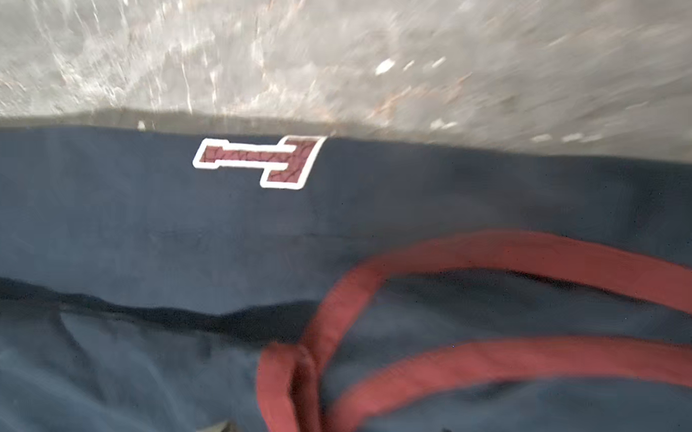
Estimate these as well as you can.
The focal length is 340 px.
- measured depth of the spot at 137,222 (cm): 18.4
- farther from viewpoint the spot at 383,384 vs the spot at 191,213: spot at 191,213
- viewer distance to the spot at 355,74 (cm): 17.8
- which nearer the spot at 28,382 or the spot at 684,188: spot at 684,188
